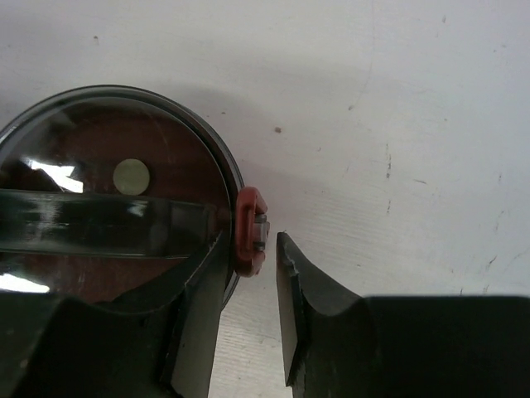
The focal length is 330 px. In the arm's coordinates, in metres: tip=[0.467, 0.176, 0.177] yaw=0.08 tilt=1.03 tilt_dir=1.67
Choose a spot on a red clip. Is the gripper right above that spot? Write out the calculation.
Red clip: at (251, 205)
Where the gripper would land: (252, 240)
Gap right in the picture ≈ 0.000 m
Gap up in the picture ≈ 0.016 m
Picture right, in the arm's axes = (cos(yaw), sin(yaw)) = (cos(0.08), sin(0.08)) = (0.997, 0.080)
Picture up, in the arm's axes = (-sin(yaw), cos(yaw)) = (-0.080, 0.997)
Move = gap right × picture right + gap up × picture up = 0.000 × (0.997, 0.080) + 0.016 × (-0.080, 0.997) = (-0.001, 0.016) m
Target = tip + move = (0.467, 0.176) + (-0.001, 0.016) = (0.466, 0.192) m
Distance to move = √((-0.001)² + 0.016²) = 0.016 m
Lined up (within 0.02 m)? 0.016 < 0.02, so yes
